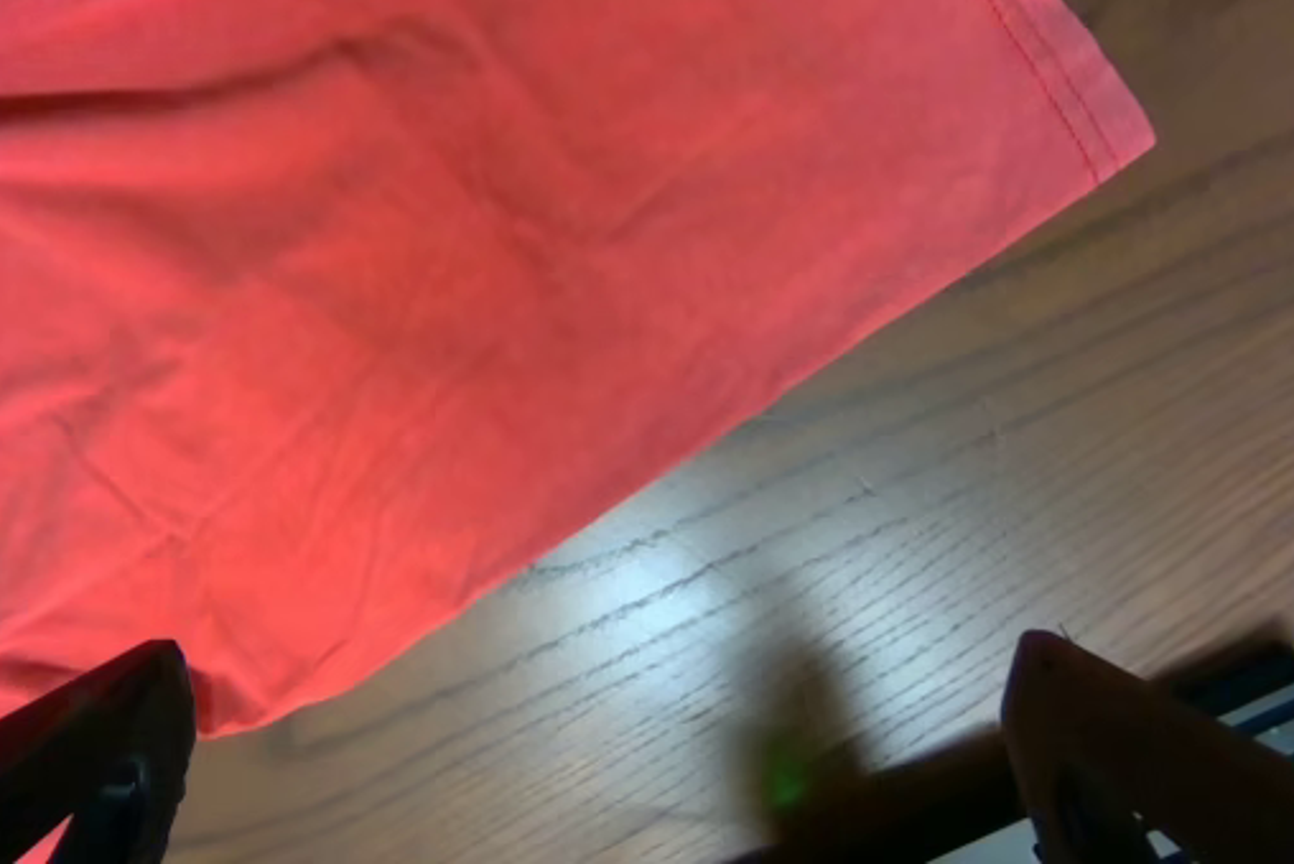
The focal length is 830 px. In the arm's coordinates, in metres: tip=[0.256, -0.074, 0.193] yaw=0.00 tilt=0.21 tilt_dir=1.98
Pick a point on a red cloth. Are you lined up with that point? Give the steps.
Red cloth: at (319, 248)
Spot straight below the gripper: (644, 365)
Gap right in the picture ≈ -0.117 m
Gap up in the picture ≈ 0.041 m
Picture right, in the arm's axes = (cos(yaw), sin(yaw)) = (cos(0.00), sin(0.00)) = (1.000, 0.000)
Picture up, in the arm's axes = (-sin(yaw), cos(yaw)) = (0.000, 1.000)
Move = gap right * picture right + gap up * picture up = -0.117 * (1.000, 0.000) + 0.041 * (0.000, 1.000) = (-0.117, 0.041) m
Target = tip + move = (0.256, -0.074) + (-0.117, 0.041) = (0.139, -0.033) m
Distance to move = sqrt((-0.117)^2 + 0.041^2) = 0.124 m
Lined up (within 0.02 m)? 0.124 >= 0.02, so no
